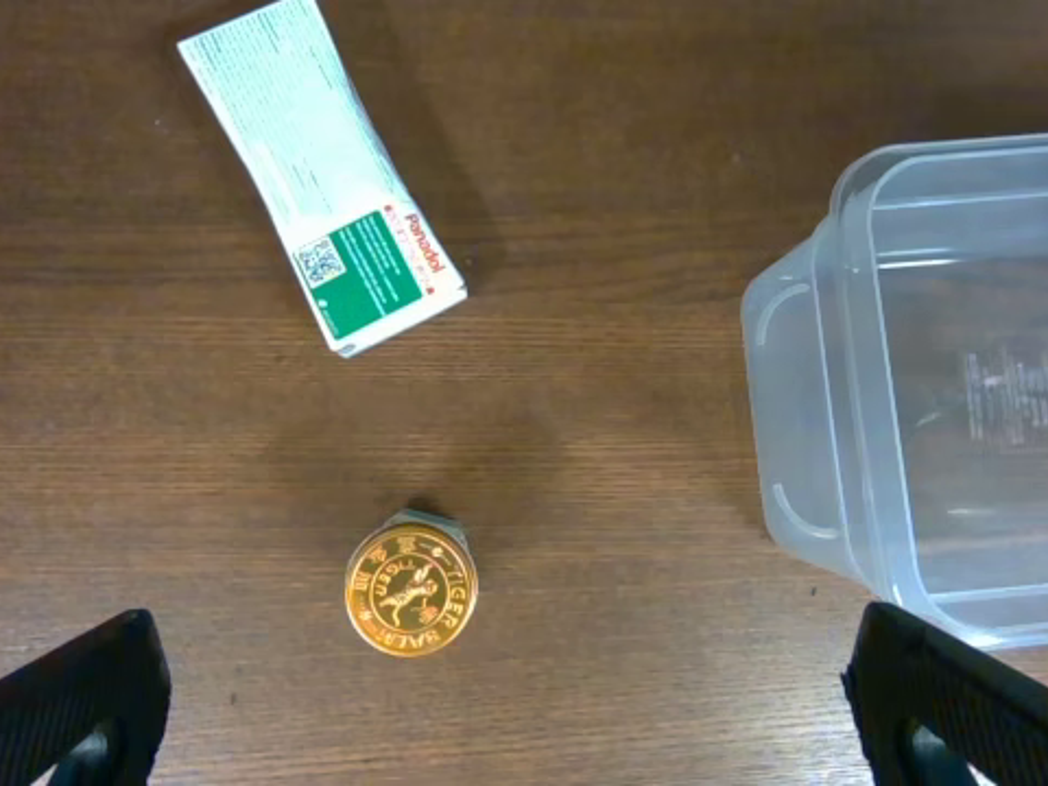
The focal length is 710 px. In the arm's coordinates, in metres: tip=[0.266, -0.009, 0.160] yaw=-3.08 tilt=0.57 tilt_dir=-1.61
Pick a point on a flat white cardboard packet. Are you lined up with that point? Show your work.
Flat white cardboard packet: at (322, 175)
Where the gripper would land: (482, 538)
Error right in the image: about -0.057 m
Error up in the image: about 0.125 m
Image right, in the arm's axes = (cos(yaw), sin(yaw)) = (cos(-3.08), sin(-3.08)) = (-0.998, -0.062)
Image up, in the arm's axes = (-sin(yaw), cos(yaw)) = (0.062, -0.998)
Move = error right * image right + error up * image up = -0.057 * (-0.998, -0.062) + 0.125 * (0.062, -0.998) = (0.065, -0.121) m
New position = tip + move = (0.266, -0.009) + (0.065, -0.121) = (0.331, -0.130) m
Length of the move = sqrt(0.065^2 + (-0.121)^2) = 0.137 m
Lined up (within 0.02 m)? 0.137 >= 0.02, so no
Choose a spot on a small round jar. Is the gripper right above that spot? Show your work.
Small round jar: at (409, 594)
Where the gripper would land: (482, 538)
Error right in the image: about -0.023 m
Error up in the image: about -0.012 m
Image right, in the arm's axes = (cos(yaw), sin(yaw)) = (cos(-3.08), sin(-3.08)) = (-0.998, -0.062)
Image up, in the arm's axes = (-sin(yaw), cos(yaw)) = (0.062, -0.998)
Move = error right * image right + error up * image up = -0.023 * (-0.998, -0.062) + (-0.012) * (0.062, -0.998) = (0.022, 0.013) m
New position = tip + move = (0.266, -0.009) + (0.022, 0.013) = (0.288, 0.004) m
Length of the move = sqrt(0.022^2 + 0.013^2) = 0.026 m
Lined up (within 0.02 m)? 0.026 >= 0.02, so no
